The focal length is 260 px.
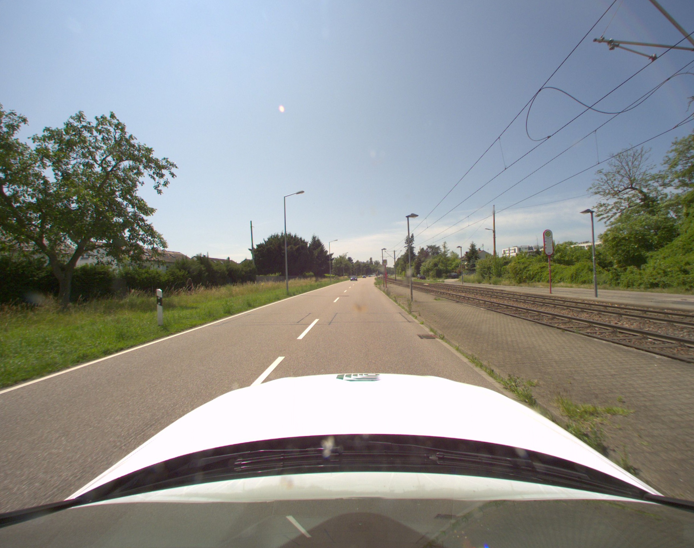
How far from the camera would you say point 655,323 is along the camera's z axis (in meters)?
7.35

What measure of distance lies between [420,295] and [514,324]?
10082 mm

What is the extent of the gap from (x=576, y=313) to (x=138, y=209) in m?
22.8

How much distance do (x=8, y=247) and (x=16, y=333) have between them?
11.9 meters

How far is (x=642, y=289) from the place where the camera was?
16640 mm

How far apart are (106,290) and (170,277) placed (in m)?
5.28

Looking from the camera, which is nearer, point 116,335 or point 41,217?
point 116,335

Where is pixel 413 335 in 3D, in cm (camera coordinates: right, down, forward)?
(173, 157, 683)

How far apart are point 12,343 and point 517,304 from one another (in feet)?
55.6

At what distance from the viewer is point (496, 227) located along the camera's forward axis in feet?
128

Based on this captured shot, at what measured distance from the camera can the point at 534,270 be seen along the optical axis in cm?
2786

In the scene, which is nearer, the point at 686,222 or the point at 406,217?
the point at 406,217

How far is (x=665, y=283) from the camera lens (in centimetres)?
1560

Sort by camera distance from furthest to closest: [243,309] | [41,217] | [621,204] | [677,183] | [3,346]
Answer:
1. [621,204]
2. [677,183]
3. [41,217]
4. [243,309]
5. [3,346]

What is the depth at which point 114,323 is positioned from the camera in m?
8.52

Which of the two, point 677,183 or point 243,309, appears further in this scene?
point 677,183

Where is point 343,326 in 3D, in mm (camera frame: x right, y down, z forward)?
(-106, 1590, 8174)

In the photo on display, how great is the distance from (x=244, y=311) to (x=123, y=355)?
6.67 meters

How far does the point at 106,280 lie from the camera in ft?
60.5

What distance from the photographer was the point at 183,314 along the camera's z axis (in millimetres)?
10470

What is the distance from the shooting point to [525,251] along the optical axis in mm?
53533

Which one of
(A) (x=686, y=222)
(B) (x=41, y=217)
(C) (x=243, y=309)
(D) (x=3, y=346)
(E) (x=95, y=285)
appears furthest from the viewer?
(A) (x=686, y=222)

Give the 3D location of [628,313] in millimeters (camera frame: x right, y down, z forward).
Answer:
(10236, 1421, 9346)
